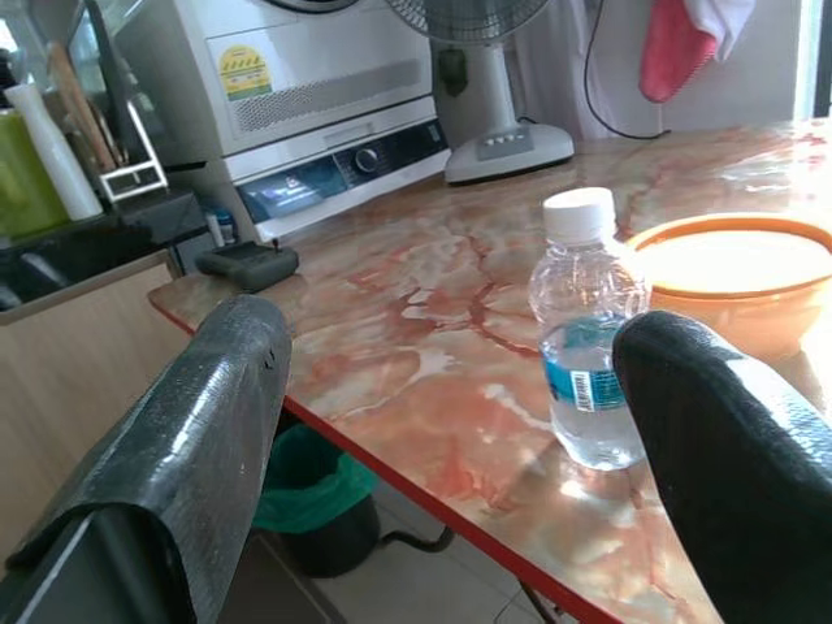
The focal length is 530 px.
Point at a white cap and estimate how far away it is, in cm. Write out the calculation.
Location: (579, 215)
Edges: (545, 219), (613, 212)
Size in the image = √((613 − 545)² + (219 − 212)²) = 68 px
Actual size ≈ 2.8 cm
Distance = focal length × actual size ÷ size in the image = 530 × 2.8 ÷ 68 = 21.8 cm
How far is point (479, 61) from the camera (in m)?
0.973
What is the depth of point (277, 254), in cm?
69.1
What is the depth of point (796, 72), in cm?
86.8
